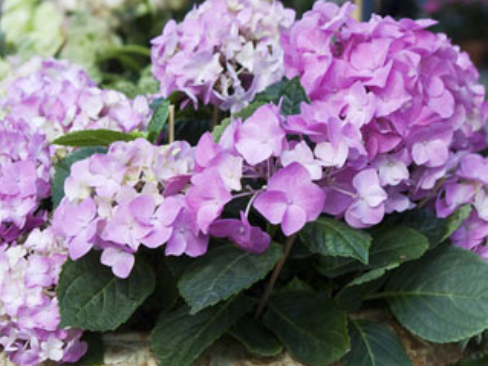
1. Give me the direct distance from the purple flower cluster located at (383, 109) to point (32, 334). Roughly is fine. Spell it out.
One foot
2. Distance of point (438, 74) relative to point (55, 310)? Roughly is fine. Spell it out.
One foot
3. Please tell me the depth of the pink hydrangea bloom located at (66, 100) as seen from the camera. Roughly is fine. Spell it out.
Five feet
